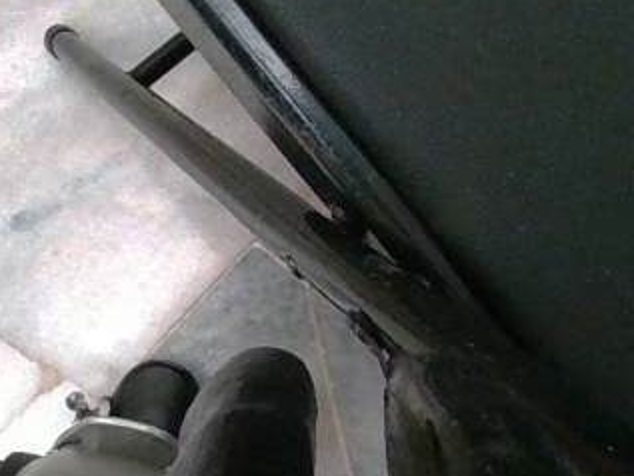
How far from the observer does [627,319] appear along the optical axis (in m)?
0.242

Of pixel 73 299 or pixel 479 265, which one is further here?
pixel 73 299

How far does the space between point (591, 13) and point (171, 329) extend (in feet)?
1.525

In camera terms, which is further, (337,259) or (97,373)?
(97,373)

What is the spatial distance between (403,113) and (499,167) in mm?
32

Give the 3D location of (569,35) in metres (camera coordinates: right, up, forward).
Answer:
(0.073, 0.058, 0.242)

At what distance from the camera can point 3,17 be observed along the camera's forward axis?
622 mm

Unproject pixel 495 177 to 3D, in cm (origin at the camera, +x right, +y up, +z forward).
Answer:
(5.2, 1.7, 24.0)

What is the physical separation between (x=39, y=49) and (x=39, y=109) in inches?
1.76

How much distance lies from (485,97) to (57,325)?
479 mm

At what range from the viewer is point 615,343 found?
0.794ft

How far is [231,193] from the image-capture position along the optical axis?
323mm

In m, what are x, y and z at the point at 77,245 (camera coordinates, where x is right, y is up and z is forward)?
(-0.187, -0.007, 0.628)

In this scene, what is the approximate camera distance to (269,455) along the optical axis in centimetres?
7.3

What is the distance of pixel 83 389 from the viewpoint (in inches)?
25.05

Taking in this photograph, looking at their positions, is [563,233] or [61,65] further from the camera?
[61,65]

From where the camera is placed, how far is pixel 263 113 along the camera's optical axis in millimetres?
259

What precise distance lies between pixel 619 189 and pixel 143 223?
1.482 ft

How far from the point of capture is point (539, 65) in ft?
0.789

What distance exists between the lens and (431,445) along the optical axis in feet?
0.248

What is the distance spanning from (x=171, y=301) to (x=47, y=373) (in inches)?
4.51
